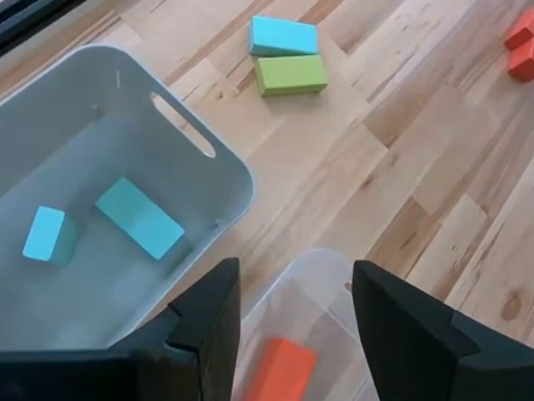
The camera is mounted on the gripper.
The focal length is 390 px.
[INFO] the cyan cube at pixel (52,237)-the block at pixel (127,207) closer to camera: cyan cube
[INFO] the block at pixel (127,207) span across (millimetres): 28
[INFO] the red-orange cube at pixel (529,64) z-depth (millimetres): 427
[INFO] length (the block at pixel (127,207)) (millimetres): 60
